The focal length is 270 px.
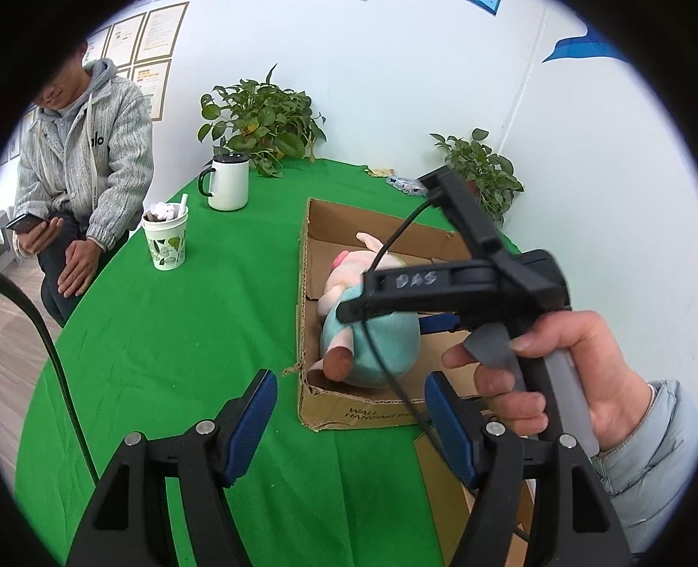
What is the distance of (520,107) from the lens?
0.817 meters

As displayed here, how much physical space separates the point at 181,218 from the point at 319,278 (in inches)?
8.24

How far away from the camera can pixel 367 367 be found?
21.2 centimetres

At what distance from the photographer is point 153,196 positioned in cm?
95.5

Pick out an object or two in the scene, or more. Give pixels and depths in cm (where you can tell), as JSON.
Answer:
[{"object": "plush pig", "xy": [369, 335]}, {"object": "open cardboard box", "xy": [349, 410], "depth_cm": 19.1}, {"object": "paper cup", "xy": [166, 240], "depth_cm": 27.8}, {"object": "green cloth", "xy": [174, 349], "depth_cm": 23.1}, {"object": "white mug", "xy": [227, 183], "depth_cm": 43.1}, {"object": "seated person", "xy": [79, 174]}]

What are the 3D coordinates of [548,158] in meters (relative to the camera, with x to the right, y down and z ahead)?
(0.779, -0.570, 0.730)

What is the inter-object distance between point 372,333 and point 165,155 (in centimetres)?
125.9

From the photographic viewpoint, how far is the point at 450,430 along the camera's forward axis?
0.077m

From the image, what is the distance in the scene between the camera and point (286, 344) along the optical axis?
28.1 centimetres

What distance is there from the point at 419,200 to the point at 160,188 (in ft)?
3.765

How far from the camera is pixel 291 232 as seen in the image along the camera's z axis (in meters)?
0.465

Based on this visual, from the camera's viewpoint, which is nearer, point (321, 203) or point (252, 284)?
point (252, 284)

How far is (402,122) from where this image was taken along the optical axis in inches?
37.25

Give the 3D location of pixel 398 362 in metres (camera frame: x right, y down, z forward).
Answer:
(0.038, 0.049, 0.214)

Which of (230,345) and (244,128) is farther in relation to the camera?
(244,128)

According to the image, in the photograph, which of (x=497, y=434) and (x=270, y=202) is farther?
(x=270, y=202)

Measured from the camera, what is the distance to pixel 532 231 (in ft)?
2.791

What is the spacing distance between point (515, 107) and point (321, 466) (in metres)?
1.492
